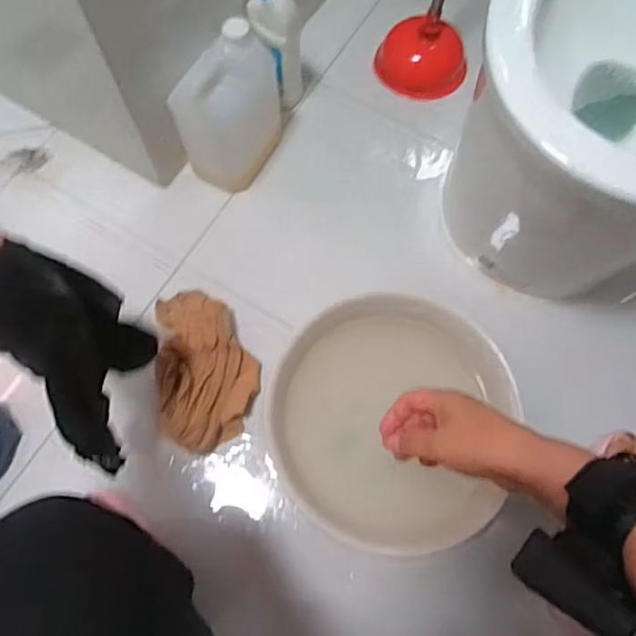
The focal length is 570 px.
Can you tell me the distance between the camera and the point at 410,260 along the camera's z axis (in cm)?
91.3

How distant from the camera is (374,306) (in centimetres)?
75.9

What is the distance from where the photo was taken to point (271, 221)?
2.998ft

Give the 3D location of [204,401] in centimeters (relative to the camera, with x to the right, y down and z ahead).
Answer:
(-14.8, 10.6, 76.5)

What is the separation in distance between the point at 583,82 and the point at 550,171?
0.268m

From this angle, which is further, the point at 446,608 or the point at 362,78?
the point at 362,78

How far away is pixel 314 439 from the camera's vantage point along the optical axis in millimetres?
759

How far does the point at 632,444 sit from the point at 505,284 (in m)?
0.262

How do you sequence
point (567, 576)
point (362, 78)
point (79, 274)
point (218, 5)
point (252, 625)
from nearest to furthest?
point (567, 576), point (79, 274), point (252, 625), point (218, 5), point (362, 78)

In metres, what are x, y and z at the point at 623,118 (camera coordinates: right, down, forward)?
(0.392, -0.256, 0.708)

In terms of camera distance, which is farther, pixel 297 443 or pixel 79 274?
pixel 297 443

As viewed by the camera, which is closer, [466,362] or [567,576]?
[567,576]

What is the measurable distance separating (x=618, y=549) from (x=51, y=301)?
477 mm

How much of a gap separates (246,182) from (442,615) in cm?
66.3

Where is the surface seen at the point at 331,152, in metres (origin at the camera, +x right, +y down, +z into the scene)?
(0.023, -0.278, 0.936)

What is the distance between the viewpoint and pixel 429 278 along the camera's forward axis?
905 millimetres

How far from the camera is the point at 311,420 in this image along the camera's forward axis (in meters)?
0.762

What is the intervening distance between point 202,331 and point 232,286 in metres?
0.133

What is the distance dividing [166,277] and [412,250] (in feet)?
1.263

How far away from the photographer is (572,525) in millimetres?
373

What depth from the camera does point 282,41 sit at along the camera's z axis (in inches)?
31.26

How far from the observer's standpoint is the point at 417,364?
755mm

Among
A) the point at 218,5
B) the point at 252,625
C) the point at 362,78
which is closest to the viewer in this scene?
the point at 252,625
